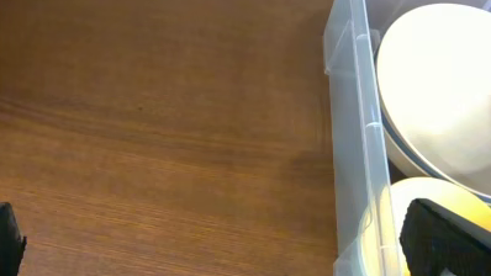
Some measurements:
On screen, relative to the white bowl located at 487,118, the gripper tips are lower.
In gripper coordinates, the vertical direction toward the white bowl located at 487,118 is down.
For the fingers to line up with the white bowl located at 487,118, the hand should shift 28.5 cm to the right.
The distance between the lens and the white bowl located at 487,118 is 41.6 cm.
